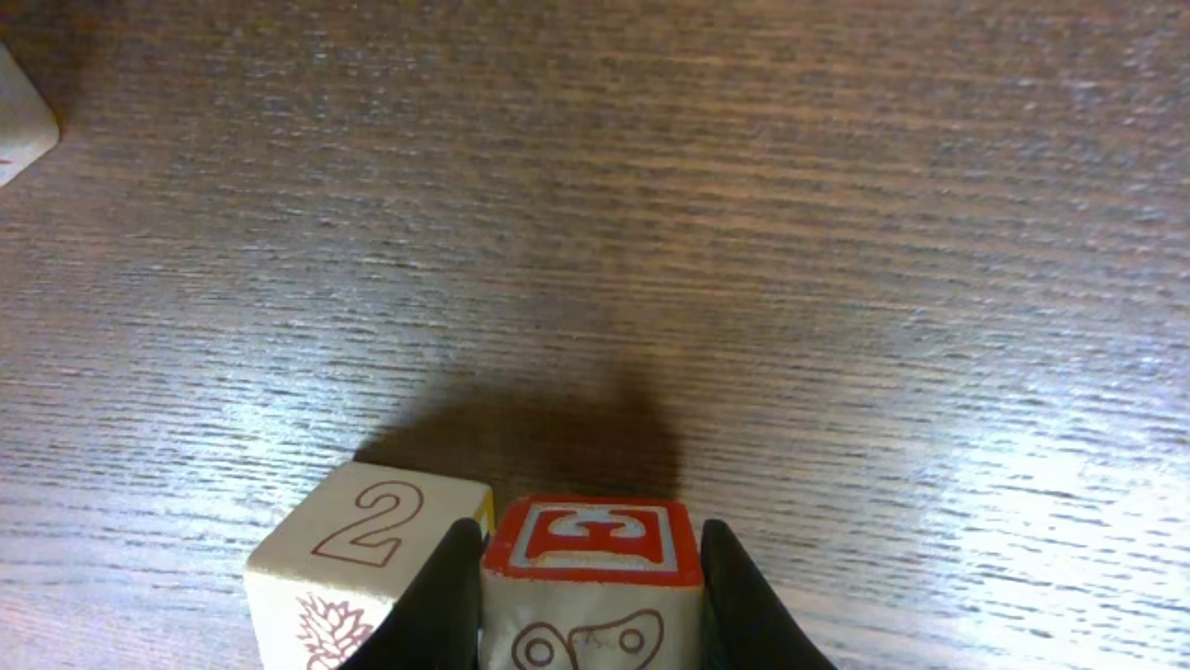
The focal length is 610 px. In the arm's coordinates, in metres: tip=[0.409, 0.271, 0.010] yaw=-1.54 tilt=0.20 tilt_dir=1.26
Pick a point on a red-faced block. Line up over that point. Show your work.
Red-faced block: at (592, 574)
Spot straight below the gripper: (588, 554)
Error right in the image: about 0.003 m
Error up in the image: about 0.011 m, after correcting for the viewing angle (in raw pixels, the point is below the landing spot)
Image right, in the arm's axes = (cos(yaw), sin(yaw)) = (cos(-1.54), sin(-1.54)) = (0.031, -1.000)
Image up, in the arm's axes = (-sin(yaw), cos(yaw)) = (1.000, 0.031)
Move = error right * image right + error up * image up = 0.003 * (0.031, -1.000) + 0.011 * (1.000, 0.031) = (0.011, -0.003) m
Goal = tip + move = (0.409, 0.271) + (0.011, -0.003) = (0.420, 0.268) m
Length of the move = sqrt(0.011^2 + (-0.003)^2) = 0.011 m
Lined up before the move (within 0.02 m)? 0.011 < 0.02, so yes
